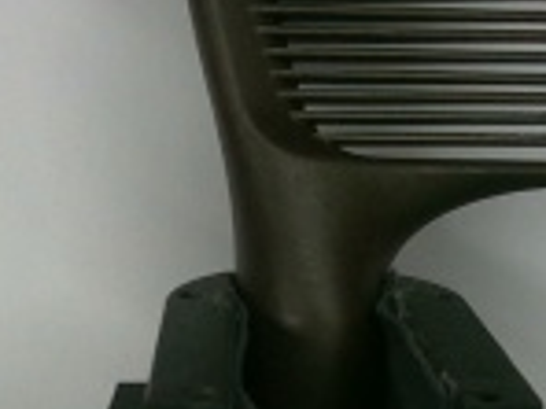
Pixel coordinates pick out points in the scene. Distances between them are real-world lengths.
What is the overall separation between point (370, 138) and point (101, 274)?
71 mm

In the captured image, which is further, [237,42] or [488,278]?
[488,278]

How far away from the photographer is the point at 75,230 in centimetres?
14.0

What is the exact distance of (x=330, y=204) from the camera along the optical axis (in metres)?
0.082

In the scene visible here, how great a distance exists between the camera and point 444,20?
0.085m

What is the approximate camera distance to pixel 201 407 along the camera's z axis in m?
0.070

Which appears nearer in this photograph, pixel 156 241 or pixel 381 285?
pixel 381 285

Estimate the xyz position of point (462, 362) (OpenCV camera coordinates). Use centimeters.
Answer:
(1.8, 1.5, 7.6)

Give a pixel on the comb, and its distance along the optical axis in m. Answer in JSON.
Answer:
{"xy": [385, 57], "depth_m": 0.084}

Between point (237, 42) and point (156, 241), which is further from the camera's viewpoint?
point (156, 241)

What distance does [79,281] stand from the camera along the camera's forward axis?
0.139 metres

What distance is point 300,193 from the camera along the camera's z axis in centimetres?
8.2

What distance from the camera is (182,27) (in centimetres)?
14.4

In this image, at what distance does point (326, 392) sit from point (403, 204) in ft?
0.071

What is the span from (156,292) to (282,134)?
6.4 cm

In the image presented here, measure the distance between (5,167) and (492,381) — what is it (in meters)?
0.099

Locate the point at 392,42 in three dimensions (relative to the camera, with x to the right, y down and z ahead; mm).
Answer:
(12, -16, 84)

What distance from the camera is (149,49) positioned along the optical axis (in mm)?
144
